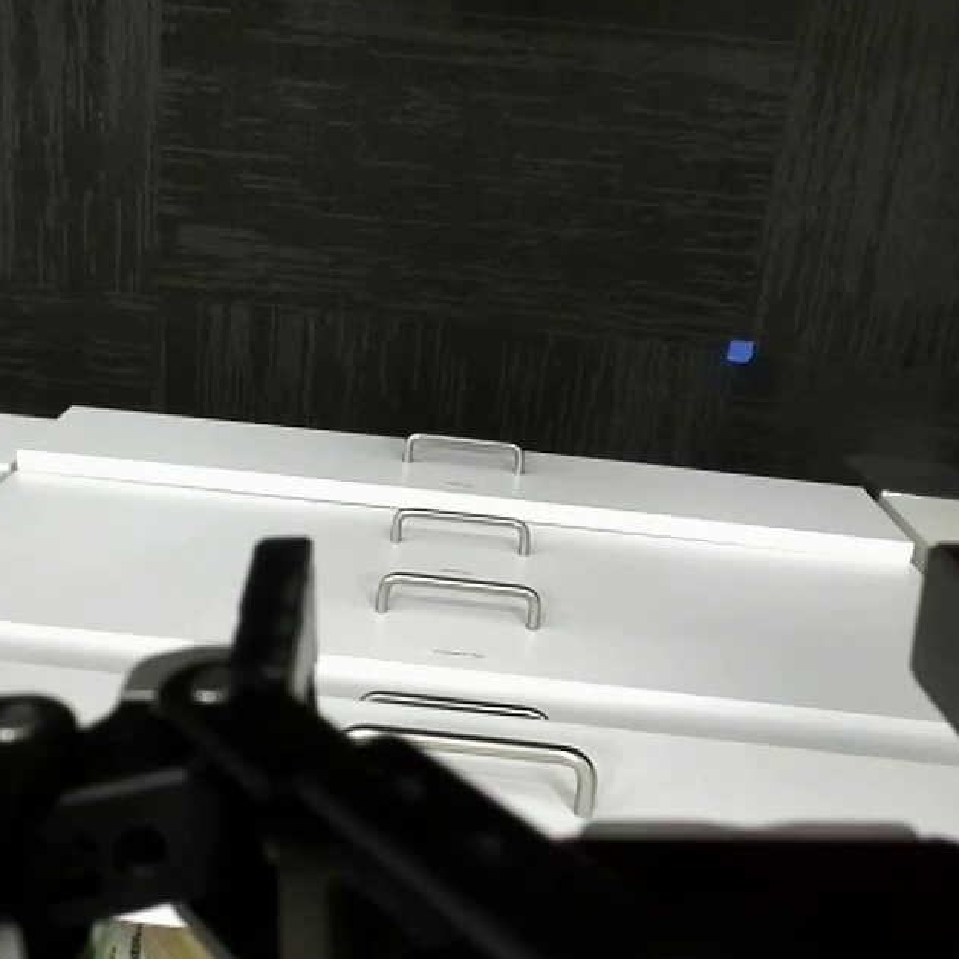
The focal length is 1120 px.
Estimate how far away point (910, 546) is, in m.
0.951
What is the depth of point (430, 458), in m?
1.042
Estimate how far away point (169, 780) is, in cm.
11.1
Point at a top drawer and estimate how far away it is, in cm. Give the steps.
Location: (439, 473)
Endpoints: (35, 433), (891, 523)
Apparent size = √((891 − 35)² + (523 − 433)²) = 861 px
Physical size ≈ 77.6 cm
Depth = focal length × physical size / apparent size = 1120 × 77.6 / 861 = 100.9 cm
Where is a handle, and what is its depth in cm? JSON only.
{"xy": [562, 759], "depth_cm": 44.9}
